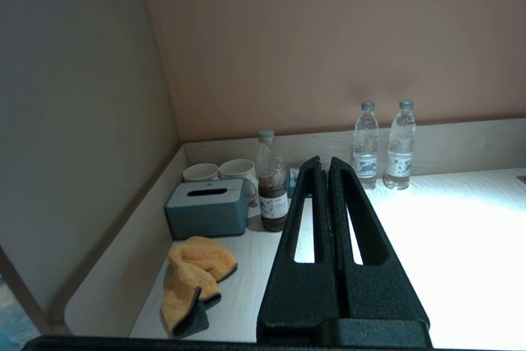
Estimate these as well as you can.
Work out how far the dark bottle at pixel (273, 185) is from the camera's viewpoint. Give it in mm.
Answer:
~659 millimeters
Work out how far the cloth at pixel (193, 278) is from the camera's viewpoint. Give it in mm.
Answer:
~519 millimeters
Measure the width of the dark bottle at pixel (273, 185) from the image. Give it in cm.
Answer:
~5.9 centimeters
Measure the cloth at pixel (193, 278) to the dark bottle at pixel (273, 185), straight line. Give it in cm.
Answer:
~23.8 centimeters
